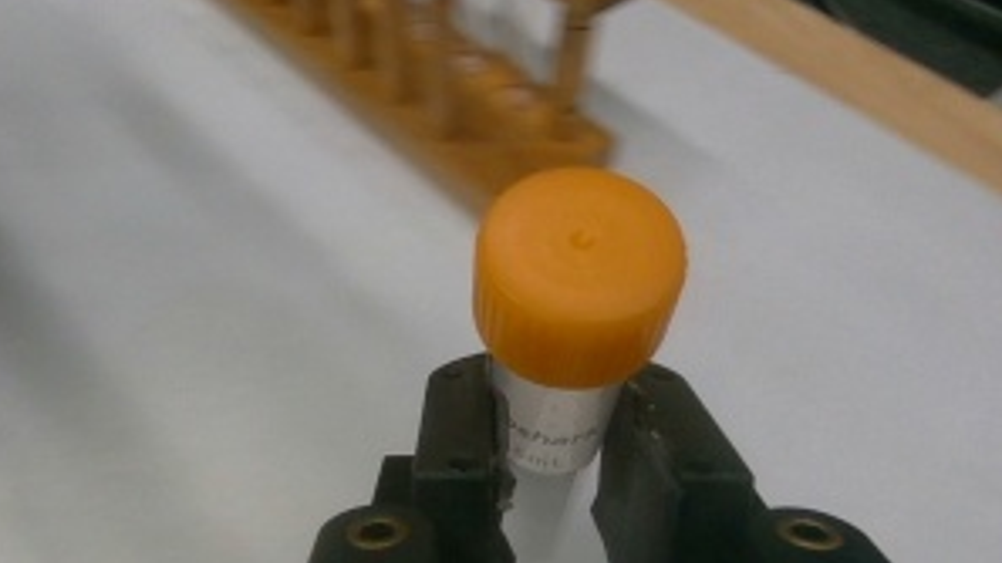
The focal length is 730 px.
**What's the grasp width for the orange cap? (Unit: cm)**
Approximately 1.7 cm.

